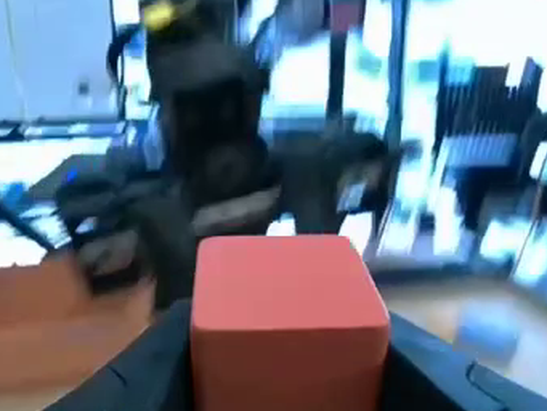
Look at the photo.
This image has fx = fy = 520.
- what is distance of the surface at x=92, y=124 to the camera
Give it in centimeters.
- ~283.2 centimeters.
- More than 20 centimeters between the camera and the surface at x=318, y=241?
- No.
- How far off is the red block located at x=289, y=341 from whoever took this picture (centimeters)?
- ~7.5 centimeters.
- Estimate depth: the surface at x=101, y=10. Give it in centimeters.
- ~274.1 centimeters.
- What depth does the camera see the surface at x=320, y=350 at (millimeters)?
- ~77 millimeters.
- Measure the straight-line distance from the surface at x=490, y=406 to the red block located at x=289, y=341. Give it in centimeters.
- ~2.7 centimeters.
